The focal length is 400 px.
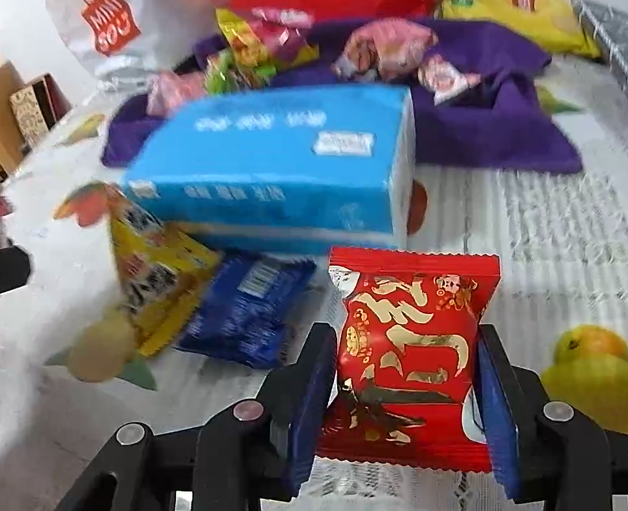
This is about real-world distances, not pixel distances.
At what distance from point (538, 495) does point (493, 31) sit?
38.3 centimetres

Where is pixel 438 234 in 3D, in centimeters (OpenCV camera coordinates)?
(6.6, -1.1, 20.8)

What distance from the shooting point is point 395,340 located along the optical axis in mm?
103

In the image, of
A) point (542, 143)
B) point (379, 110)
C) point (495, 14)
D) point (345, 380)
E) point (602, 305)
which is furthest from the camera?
point (495, 14)

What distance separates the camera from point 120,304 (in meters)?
0.226

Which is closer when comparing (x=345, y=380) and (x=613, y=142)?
(x=345, y=380)

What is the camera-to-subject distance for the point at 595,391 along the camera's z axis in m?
0.130

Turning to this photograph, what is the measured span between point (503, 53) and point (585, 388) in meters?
0.281

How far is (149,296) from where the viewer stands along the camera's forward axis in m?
0.193

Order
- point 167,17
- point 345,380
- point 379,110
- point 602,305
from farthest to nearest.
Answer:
1. point 167,17
2. point 379,110
3. point 602,305
4. point 345,380

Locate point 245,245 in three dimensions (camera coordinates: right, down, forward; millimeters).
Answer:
(-38, -5, 222)

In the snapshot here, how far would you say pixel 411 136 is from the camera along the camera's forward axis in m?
0.212

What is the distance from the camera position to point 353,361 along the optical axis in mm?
104

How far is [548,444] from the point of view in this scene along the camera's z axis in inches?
2.51

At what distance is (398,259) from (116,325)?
176mm

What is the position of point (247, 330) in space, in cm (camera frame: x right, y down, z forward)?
(-3.0, 3.3, 17.5)

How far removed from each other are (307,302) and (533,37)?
35.9 cm

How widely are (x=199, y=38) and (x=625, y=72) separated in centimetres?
46.8

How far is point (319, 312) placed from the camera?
0.634 feet

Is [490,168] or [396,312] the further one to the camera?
[490,168]

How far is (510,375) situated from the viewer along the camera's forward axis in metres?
0.085

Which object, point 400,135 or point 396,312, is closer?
point 396,312

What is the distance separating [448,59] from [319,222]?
0.254 m
